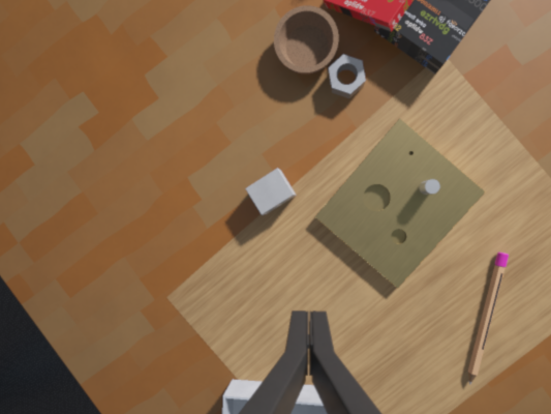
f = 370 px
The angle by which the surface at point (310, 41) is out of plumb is 90 degrees.
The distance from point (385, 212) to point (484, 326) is 6 inches.
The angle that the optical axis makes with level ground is 82 degrees.
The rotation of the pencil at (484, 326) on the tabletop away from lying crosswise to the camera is 78 degrees.
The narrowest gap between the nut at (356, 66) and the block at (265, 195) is 4 inches.
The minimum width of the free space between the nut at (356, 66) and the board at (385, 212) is 2 inches.
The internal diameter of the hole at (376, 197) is 1 inch.
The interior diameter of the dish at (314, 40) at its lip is 2 inches.
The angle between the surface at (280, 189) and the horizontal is 0 degrees.
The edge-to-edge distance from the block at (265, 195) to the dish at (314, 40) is 4 inches.
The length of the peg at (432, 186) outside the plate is 1 inch.
